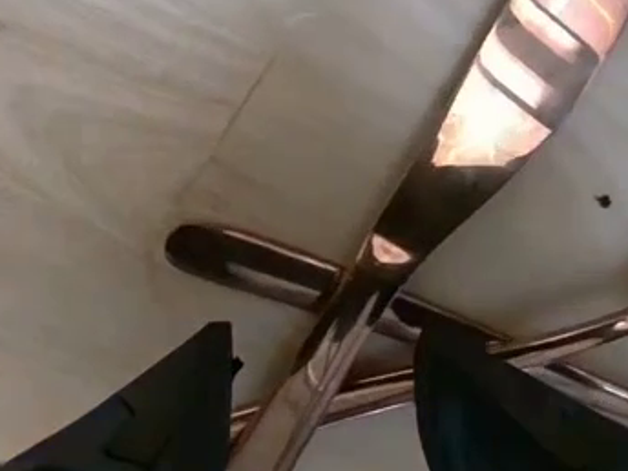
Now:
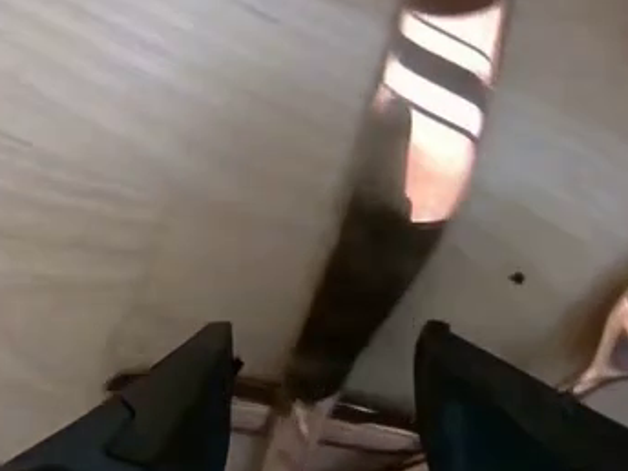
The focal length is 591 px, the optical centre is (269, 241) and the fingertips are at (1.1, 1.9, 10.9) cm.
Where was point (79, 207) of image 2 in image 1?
[174, 42]
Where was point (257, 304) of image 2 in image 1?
[340, 177]
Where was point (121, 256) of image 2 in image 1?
[209, 104]
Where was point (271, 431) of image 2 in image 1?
[321, 312]
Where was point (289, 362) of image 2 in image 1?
[357, 247]
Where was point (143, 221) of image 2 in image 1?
[239, 71]
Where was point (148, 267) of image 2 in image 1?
[236, 121]
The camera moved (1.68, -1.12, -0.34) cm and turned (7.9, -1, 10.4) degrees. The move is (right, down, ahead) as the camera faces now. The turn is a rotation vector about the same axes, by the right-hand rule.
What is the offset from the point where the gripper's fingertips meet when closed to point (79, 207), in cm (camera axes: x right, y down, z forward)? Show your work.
Same point in image 1: (174, 42)
Lens distortion: small
With the camera's turn undone = (174, 42) rotated by (-7.9, 1, -10.4) degrees = (162, 148)
Shift in x = 162 − 79 = 83 px
Pixels from centre = 162 − 269 = -107 px
Depth = (focal length × move right − pixels from centre × move ahead) / shift = (591 × 1.68 − (-107) × (-0.34)) / 83 = (992.88 − 36.38) / 83 = 956.5 / 83 = 11.5 cm
Right of the camera = (x − centre x) × depth / focal length = (79 − 269) × 11.5 / 591 = -3.7 cm
Down from the camera = (y − centre y) × depth / focal length = (207 − 241) × 11.5 / 591 = -0.7 cm
From the fingertips = (right, down, depth) − fingertips = (-3.7, -0.7, 11.5) − (1.1, 1.9, 10.9) = (-4.8, -2.6, 0.6) cm
If I closed now, would that point be between the fingertips? no
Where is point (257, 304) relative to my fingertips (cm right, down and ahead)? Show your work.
Same point in image 1: (340, 177)
Lens distortion: small
With the camera's turn undone = (340, 177) rotated by (-7.9, 1, -10.4) degrees = (345, 246)
Shift in x = 345 − 257 = 88 px
Pixels from centre = 345 − 269 = 76 px
Depth = (focal length × move right − pixels from centre × move ahead) / shift = (591 × 1.68 − 76 × (-0.34)) / 88 = (992.88 − (-25.84)) / 88 = 1018.72 / 88 = 11.6 cm
Right of the camera = (x − centre x) × depth / focal length = (257 − 269) × 11.6 / 591 = -0.2 cm
Down from the camera = (y − centre y) × depth / focal length = (304 − 241) × 11.6 / 591 = 1.2 cm
From the fingertips = (right, down, depth) − fingertips = (-0.2, 1.2, 11.6) − (1.1, 1.9, 10.9) = (-1.3, -0.7, 0.7) cm
If I closed now, would that point be between the fingertips? maybe
